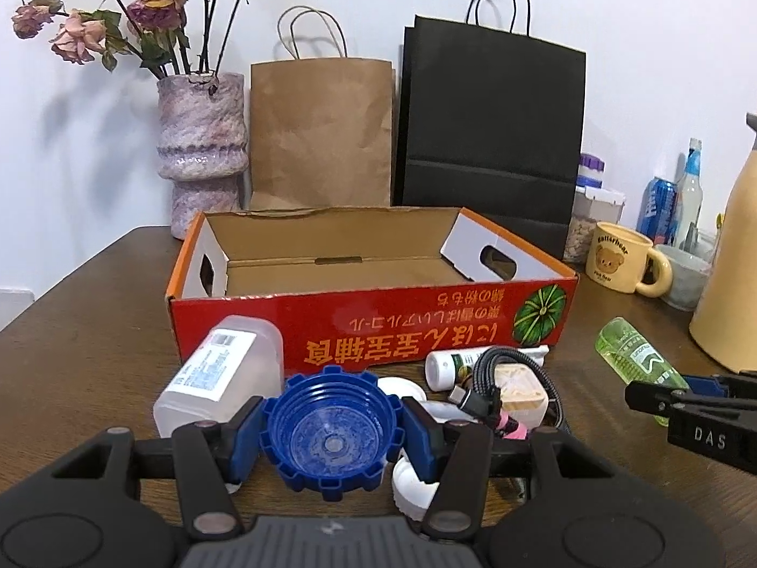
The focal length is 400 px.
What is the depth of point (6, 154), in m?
0.59
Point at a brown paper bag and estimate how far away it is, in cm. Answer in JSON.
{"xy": [319, 116], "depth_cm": 51.5}
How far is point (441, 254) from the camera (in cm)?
52.0
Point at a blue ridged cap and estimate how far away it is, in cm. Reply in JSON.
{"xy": [331, 432], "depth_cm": 14.3}
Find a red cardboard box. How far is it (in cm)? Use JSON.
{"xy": [412, 308], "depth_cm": 27.7}
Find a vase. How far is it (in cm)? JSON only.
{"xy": [202, 128], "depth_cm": 46.9}
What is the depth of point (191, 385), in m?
0.18
